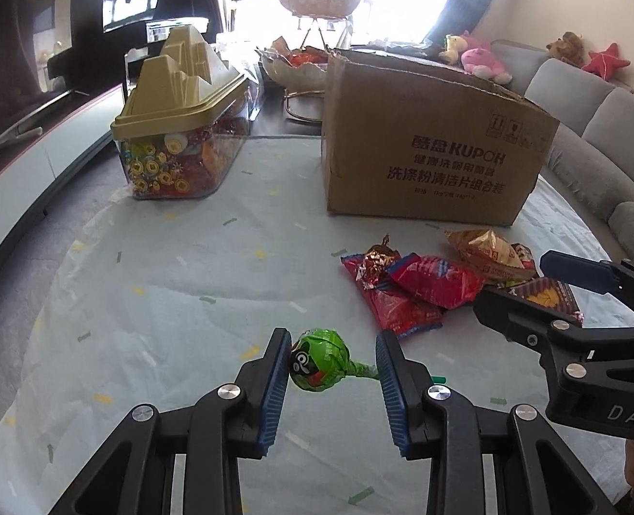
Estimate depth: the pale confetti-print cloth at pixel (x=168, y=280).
approx. 0.225 meters
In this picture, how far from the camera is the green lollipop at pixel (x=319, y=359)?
approx. 0.101 meters
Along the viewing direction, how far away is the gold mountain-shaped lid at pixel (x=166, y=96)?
approx. 0.236 meters
